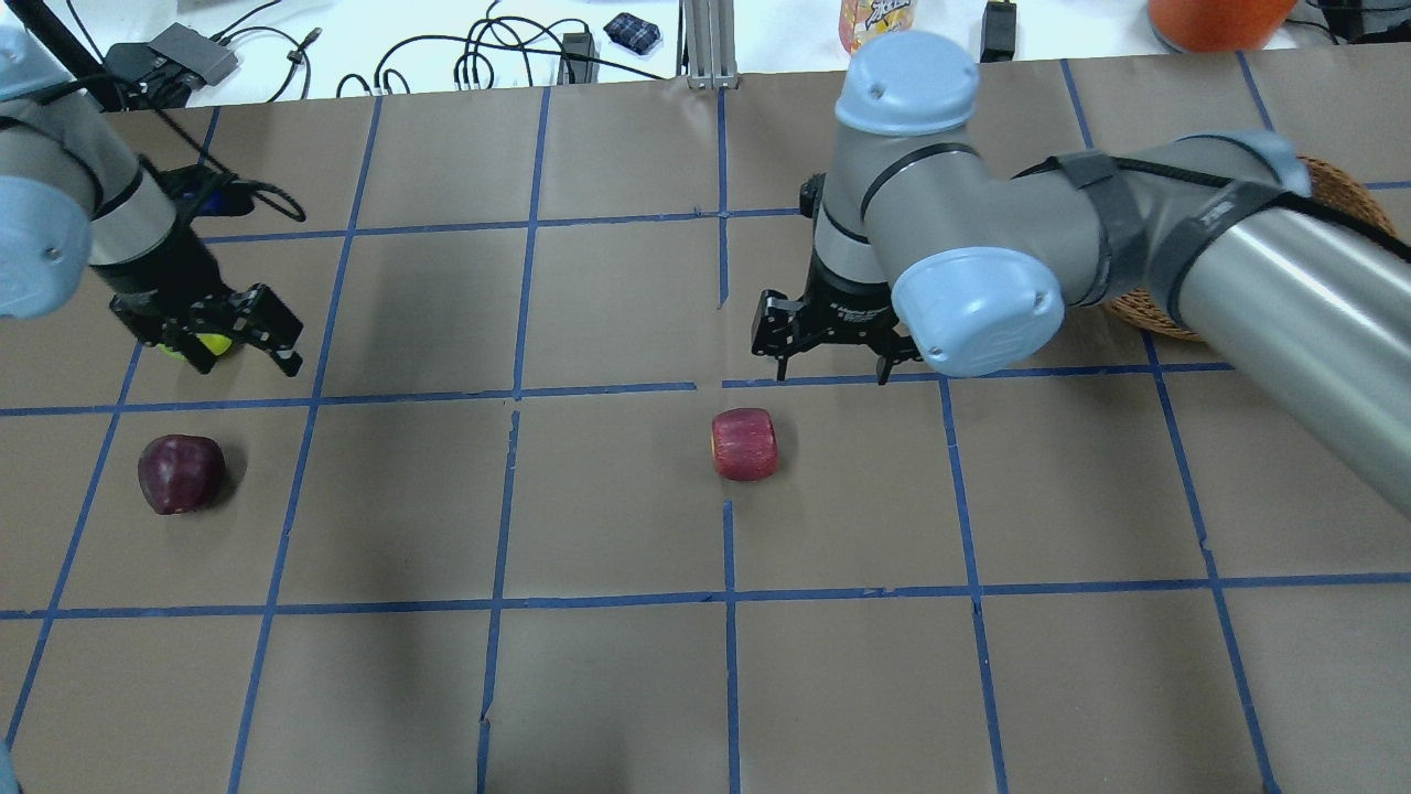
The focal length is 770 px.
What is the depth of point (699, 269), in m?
0.948
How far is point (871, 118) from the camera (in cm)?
42.9
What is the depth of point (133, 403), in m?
0.916
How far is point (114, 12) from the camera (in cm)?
132.4
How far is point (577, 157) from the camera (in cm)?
103.5
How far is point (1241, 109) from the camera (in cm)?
99.7
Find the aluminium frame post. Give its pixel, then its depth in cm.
(708, 25), 97.3 cm
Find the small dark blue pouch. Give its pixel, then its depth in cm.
(638, 35), 120.3 cm
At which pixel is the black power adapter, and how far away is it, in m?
(998, 20), 1.177 m
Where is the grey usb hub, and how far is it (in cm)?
(201, 55), 122.7 cm
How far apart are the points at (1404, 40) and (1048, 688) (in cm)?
104.0
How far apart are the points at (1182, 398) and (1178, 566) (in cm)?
18.9
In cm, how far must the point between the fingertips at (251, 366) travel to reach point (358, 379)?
17.3
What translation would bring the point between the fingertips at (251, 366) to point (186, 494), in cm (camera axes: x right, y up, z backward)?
-10.9, -13.1, -6.9
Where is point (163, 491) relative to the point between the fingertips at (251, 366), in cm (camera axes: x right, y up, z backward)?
-12.8, -12.7, -6.2
